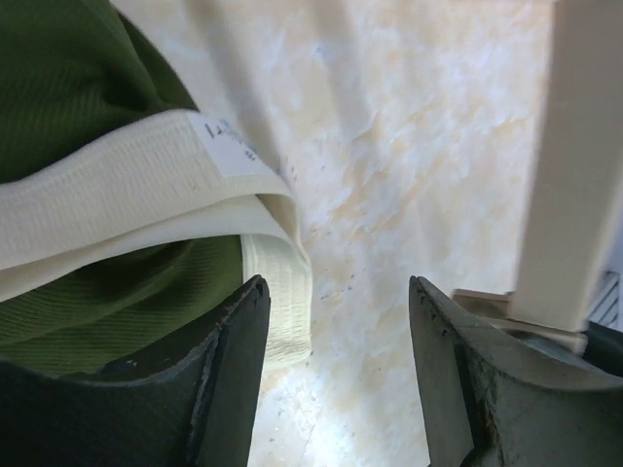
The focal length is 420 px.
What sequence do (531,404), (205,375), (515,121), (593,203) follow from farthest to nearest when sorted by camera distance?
(515,121)
(593,203)
(205,375)
(531,404)

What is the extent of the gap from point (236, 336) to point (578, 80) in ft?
0.369

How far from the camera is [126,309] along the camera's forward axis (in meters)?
0.181

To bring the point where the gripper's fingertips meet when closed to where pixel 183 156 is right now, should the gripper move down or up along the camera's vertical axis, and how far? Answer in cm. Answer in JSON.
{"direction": "up", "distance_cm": 4.3}

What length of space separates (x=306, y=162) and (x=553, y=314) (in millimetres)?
143

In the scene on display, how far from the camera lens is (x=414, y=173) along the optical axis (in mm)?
285

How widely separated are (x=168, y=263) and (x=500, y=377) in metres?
0.134

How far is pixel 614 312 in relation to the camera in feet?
1.900

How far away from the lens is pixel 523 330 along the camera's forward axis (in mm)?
172

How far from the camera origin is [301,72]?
22.2 cm

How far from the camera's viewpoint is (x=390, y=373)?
1.032ft

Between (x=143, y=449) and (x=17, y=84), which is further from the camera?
(x=17, y=84)

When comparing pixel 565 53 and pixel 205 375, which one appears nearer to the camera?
pixel 205 375

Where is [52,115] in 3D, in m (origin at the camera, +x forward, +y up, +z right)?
(0.134, 0.037, -0.080)

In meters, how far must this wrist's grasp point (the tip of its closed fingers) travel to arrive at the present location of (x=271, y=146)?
0.101

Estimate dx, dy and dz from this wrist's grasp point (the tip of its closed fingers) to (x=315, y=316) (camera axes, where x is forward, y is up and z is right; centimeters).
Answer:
(11.2, -3.2, -0.7)

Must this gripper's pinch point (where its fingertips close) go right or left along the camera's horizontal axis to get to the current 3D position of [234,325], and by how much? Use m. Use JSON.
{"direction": "left", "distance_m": 0.028}

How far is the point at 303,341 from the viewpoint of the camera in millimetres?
250

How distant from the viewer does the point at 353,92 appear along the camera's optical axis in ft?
0.798

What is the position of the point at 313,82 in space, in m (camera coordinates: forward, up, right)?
(0.227, 0.082, 0.002)

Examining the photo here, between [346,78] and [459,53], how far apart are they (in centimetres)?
10.5

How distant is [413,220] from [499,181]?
10.9 centimetres

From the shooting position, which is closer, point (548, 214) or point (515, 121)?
point (548, 214)

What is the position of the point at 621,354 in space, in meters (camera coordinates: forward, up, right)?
(0.179, -0.055, 0.140)

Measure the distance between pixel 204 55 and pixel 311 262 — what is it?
12.3cm

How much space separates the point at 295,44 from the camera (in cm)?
21.6

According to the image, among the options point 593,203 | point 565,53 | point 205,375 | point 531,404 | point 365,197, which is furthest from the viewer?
point 365,197
